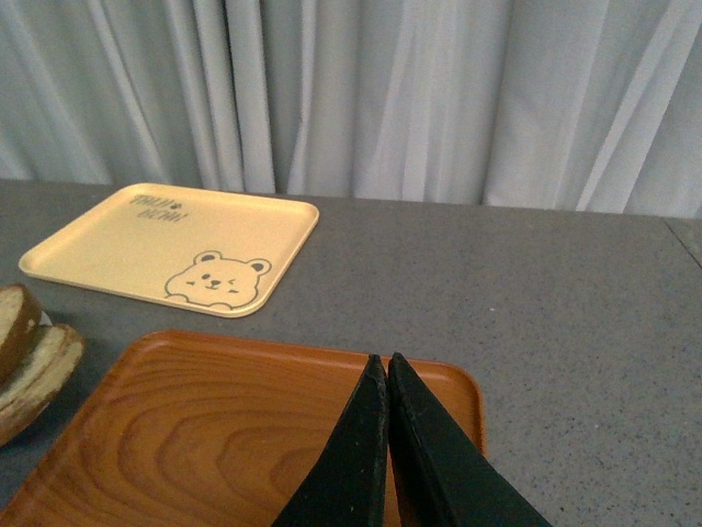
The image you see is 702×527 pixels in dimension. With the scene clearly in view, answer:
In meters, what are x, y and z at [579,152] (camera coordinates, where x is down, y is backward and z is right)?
(-0.143, -0.533, 0.281)

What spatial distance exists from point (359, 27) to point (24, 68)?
1.524 ft

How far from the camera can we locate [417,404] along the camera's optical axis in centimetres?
8.0

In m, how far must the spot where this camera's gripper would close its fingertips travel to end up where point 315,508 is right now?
0.04

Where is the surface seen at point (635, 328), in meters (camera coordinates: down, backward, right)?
(0.058, -0.419, 0.275)

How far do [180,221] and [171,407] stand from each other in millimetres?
313

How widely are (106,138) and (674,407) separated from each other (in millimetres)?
772

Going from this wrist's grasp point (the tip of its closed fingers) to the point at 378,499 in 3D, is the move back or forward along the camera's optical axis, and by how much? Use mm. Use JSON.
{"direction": "back", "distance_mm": 39}

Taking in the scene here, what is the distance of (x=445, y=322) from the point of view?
0.43 metres

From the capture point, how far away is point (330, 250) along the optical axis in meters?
0.53

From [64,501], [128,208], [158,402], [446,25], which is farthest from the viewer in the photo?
[128,208]

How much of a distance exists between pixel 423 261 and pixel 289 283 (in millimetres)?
158

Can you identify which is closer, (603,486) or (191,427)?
(603,486)

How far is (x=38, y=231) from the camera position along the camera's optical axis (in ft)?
1.91

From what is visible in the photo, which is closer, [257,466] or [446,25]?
[257,466]

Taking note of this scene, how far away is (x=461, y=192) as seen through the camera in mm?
626

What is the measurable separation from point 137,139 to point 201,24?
0.684 ft

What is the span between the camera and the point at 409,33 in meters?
0.47

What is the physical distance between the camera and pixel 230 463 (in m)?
0.31

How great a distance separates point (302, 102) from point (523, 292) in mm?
353

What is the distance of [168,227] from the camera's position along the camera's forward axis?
0.58 metres

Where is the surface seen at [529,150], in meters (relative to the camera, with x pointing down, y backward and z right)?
(-0.146, -0.538, 0.220)

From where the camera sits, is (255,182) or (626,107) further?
(255,182)

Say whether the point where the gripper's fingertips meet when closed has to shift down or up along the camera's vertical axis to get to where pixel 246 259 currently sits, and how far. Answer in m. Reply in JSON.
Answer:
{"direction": "up", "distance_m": 0.033}

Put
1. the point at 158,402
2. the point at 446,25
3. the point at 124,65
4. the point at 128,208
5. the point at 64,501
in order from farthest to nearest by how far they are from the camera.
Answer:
the point at 128,208, the point at 124,65, the point at 446,25, the point at 158,402, the point at 64,501

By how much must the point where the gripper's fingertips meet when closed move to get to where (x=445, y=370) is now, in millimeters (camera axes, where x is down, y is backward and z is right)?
(63, -268, 72)

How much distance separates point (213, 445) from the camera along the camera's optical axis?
322mm
